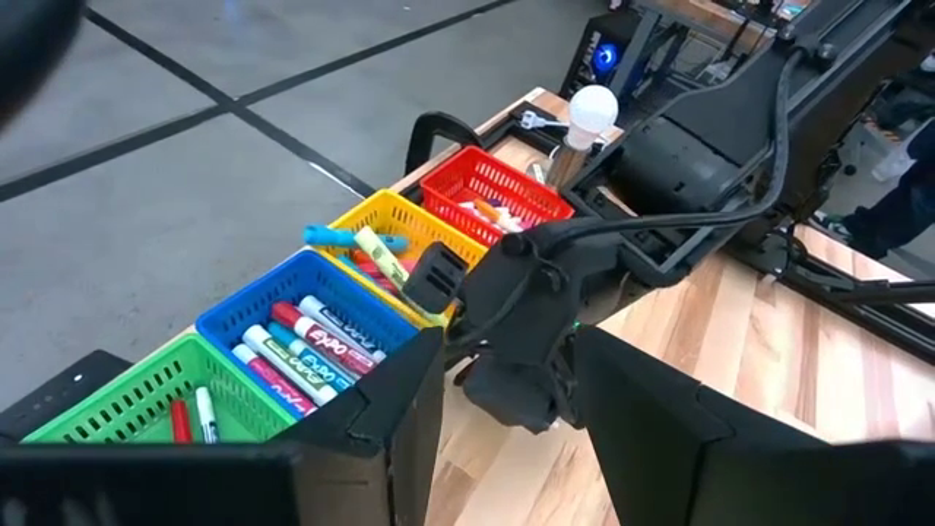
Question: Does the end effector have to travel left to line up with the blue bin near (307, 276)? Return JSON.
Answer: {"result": true}

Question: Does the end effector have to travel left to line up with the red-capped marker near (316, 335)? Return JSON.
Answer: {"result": true}

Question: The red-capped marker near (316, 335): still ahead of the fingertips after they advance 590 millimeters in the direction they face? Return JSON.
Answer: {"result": false}

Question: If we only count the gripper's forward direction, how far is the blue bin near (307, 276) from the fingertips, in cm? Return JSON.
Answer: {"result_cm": 29.6}

